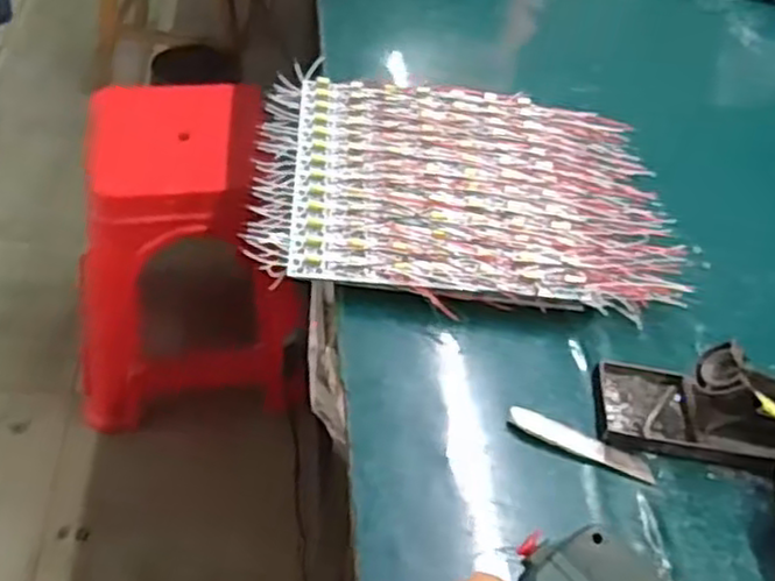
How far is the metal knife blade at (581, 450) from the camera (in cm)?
56.7
